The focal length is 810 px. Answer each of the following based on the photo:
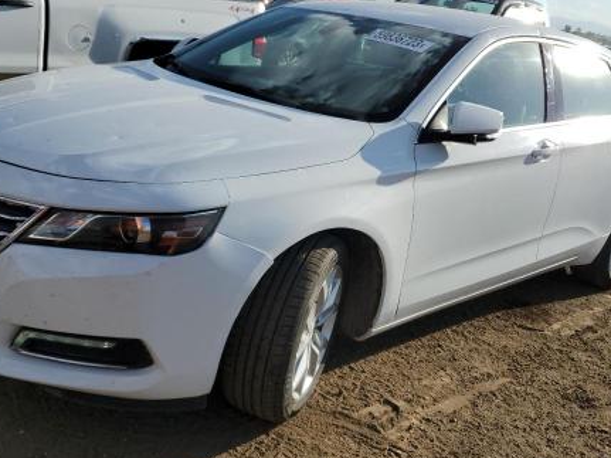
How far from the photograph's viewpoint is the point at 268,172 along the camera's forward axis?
9.36ft

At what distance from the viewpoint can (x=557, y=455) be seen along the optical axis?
11.2 feet

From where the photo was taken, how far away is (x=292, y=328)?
114 inches

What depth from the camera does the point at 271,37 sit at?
4212 millimetres

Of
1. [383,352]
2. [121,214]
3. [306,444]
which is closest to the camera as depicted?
[121,214]

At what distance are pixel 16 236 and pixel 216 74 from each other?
165 centimetres

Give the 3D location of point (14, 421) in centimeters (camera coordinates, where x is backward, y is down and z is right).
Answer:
(-296, 71, -108)

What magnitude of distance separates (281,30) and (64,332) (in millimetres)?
2228

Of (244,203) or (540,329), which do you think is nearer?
(244,203)

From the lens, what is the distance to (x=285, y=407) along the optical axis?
3.08 meters

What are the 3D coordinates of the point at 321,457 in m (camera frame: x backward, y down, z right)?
(-3.08, 0.87, 0.06)

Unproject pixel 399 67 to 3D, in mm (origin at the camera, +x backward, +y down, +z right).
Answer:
(-3765, -739, 427)

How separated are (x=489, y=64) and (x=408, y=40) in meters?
0.40

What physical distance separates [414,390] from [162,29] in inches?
155

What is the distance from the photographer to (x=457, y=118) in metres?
3.45

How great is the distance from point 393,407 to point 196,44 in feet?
7.32

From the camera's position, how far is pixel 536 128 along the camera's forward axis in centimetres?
416

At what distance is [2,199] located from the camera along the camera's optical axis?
8.62 feet

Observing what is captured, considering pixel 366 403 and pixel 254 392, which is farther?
pixel 366 403

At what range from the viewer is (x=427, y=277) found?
11.9 feet

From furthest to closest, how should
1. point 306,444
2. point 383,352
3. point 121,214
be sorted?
point 383,352 → point 306,444 → point 121,214

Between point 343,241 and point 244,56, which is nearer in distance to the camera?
point 343,241

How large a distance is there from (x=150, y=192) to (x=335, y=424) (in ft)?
4.36
